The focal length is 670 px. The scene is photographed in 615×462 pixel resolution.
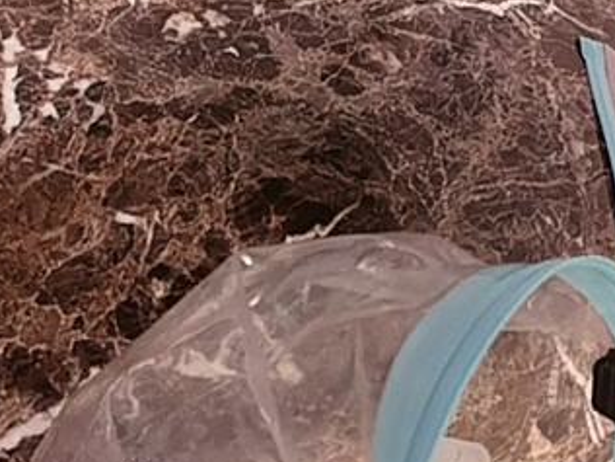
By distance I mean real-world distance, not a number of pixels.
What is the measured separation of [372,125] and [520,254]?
0.086m

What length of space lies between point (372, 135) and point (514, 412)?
0.421 feet

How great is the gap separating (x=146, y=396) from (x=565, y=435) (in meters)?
0.178

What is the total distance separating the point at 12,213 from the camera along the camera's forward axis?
0.207 m

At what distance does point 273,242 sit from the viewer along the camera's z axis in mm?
240

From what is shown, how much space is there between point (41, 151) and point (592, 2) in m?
0.325

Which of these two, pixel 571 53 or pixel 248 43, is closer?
pixel 248 43

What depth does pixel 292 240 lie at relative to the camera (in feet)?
0.799

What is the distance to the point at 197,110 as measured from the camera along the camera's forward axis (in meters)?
0.244

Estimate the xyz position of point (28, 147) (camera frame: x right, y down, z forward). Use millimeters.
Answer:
(-96, -29, 215)

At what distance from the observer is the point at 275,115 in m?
0.256

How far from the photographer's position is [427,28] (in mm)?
303

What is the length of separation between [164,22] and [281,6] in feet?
0.171

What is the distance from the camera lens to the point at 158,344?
212mm

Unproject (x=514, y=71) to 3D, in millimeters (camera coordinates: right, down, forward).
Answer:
(103, -81, 318)

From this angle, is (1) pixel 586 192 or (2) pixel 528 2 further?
(2) pixel 528 2

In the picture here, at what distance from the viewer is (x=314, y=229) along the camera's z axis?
9.76 inches

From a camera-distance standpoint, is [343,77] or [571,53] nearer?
[343,77]

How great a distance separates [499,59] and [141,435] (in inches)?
9.47

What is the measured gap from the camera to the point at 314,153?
258 millimetres

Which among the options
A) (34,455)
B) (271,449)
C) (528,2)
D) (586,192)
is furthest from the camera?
(528,2)

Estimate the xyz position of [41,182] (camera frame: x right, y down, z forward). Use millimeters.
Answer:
(-90, -17, 214)

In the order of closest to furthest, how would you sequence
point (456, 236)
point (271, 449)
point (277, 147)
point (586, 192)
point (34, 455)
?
point (34, 455), point (271, 449), point (277, 147), point (456, 236), point (586, 192)
